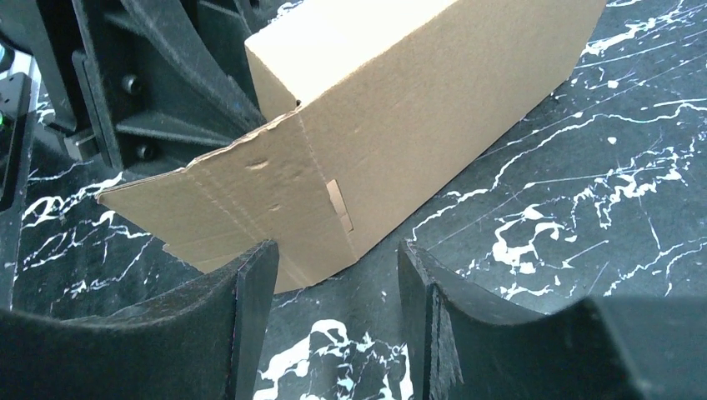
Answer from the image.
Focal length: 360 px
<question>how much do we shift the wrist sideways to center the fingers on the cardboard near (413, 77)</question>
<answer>Right by 29 mm.</answer>
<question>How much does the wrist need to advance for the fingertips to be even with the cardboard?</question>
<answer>33 mm.</answer>
